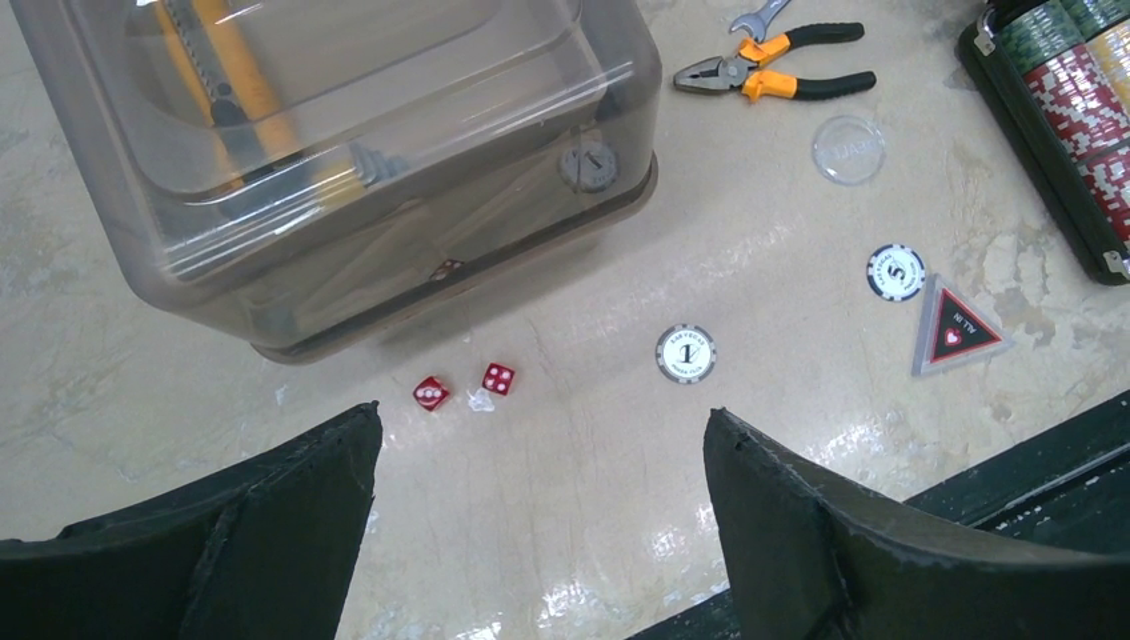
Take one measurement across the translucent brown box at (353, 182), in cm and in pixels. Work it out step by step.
Real size ≈ 22.2 cm
Edge pixels: (84, 182), (656, 182)
Size in pixels = 656 - 84 = 572 px
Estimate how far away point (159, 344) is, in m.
0.381
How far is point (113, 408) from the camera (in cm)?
37.4
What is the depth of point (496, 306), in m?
0.387
